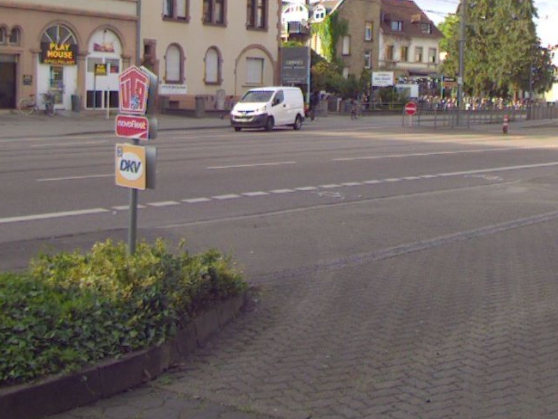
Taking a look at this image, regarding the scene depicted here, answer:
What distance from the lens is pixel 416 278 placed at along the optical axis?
798 centimetres

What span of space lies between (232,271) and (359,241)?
2.35 metres

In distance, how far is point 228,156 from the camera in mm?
19767

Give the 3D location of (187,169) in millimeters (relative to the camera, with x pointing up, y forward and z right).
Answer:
(788, 16980, -1848)

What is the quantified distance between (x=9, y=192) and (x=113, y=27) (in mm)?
31406

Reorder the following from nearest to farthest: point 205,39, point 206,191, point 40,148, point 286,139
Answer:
point 206,191, point 40,148, point 286,139, point 205,39

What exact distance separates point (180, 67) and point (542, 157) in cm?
2740

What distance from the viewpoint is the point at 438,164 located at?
20.1 meters

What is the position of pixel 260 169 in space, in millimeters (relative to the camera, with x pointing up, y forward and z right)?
(809, 17477, -379)

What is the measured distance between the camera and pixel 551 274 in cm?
820

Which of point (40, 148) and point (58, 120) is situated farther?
point (58, 120)

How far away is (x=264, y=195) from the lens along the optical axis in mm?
13952

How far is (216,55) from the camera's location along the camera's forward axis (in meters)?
49.0

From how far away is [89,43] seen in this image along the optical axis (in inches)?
1651

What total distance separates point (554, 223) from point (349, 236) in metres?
2.96

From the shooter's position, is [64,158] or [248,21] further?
[248,21]

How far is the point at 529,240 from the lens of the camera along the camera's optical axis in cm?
992

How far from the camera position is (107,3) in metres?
42.1

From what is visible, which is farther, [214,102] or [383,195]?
[214,102]

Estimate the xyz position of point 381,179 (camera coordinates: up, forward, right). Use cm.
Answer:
(59, 1688, 201)

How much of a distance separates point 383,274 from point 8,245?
12.8 feet

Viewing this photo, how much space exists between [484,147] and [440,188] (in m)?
10.7

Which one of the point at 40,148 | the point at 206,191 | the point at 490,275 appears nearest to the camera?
the point at 490,275
